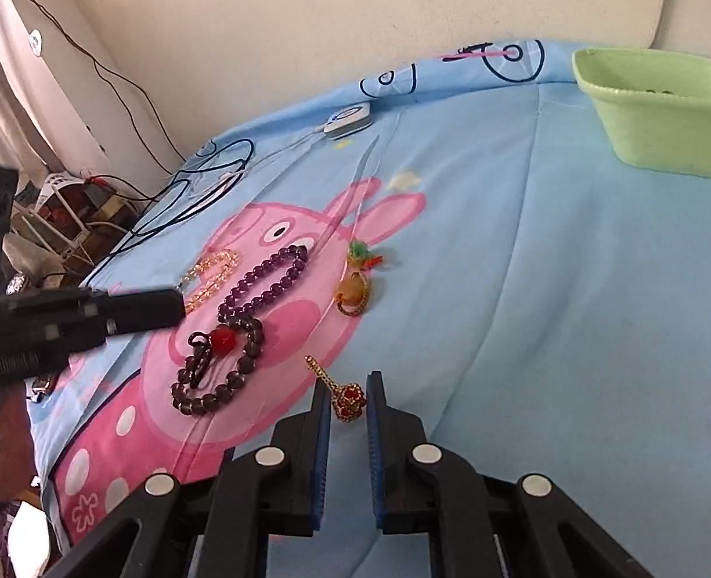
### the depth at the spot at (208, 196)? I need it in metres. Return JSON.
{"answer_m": 0.460}

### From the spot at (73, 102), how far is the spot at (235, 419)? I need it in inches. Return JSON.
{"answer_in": 32.0}

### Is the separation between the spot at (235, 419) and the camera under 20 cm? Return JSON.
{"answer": true}

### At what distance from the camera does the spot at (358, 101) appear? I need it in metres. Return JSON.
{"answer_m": 0.422}

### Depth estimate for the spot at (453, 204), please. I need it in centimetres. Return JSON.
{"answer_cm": 20.5}

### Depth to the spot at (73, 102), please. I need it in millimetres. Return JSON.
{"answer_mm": 512}

